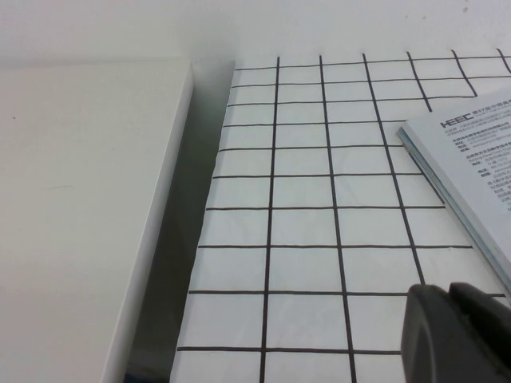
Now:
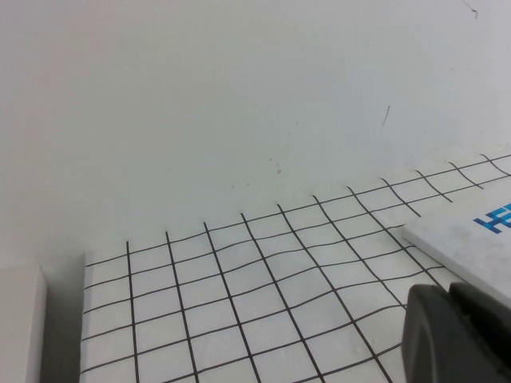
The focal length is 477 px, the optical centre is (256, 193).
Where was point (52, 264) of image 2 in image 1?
[202, 63]
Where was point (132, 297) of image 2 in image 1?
[276, 102]
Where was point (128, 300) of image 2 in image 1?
[272, 104]
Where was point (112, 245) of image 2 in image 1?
[262, 56]
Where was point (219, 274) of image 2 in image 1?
[370, 100]
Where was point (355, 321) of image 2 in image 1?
out of view
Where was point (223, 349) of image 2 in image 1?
[364, 163]
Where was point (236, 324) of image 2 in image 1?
[382, 145]
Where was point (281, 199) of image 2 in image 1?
[456, 44]
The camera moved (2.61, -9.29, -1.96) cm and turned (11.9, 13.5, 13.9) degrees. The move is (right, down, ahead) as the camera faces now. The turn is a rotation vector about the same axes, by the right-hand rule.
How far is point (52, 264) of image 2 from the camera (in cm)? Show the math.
Same point in image 1: (202, 63)
Lens distortion: small
Corrected for the turn = (202, 63) rotated by (-11.9, -13.5, -13.9) degrees = (68, 191)
Disparity in y = 191 - 264 = -73 px
Pixels from centre = 191 - 193 = -2 px
Depth = (focal length · move down - pixels from centre · move ahead) / disparity = (477 · (-9.29) - (-2) · (-1.96)) / (-73) = (-4431.33 - 3.92) / (-73) = -4435.25 / (-73) = 60.8 cm
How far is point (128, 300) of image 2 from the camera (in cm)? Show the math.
Same point in image 1: (272, 104)
Lens distortion: small
Corrected for the turn = (272, 104) rotated by (-11.9, -13.5, -13.9) degrees = (149, 215)
Disparity in y = 215 - 300 = -85 px
Pixels from centre = 215 - 193 = 22 px
Depth = (focal length · move down - pixels from centre · move ahead) / disparity = (477 · (-9.29) - 22 · (-1.96)) / (-85) = (-4431.33 - (-43.12)) / (-85) = -4388.21 / (-85) = 51.6 cm
